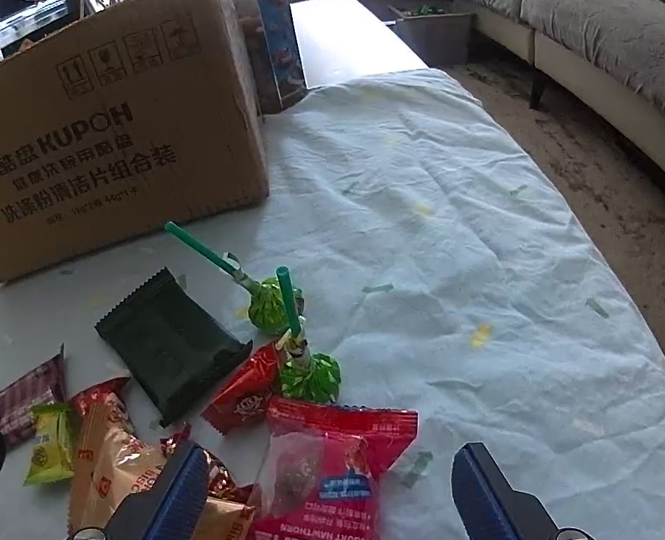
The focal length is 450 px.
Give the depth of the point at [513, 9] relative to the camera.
108.6 centimetres.
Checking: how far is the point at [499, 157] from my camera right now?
29.7 centimetres.
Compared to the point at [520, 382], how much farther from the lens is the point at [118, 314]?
6.2 centimetres.
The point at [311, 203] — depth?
28.3 centimetres.
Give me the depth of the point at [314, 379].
16.2 centimetres.
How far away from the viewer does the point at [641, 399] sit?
14.9 centimetres.
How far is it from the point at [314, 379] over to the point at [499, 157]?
21.8 centimetres.
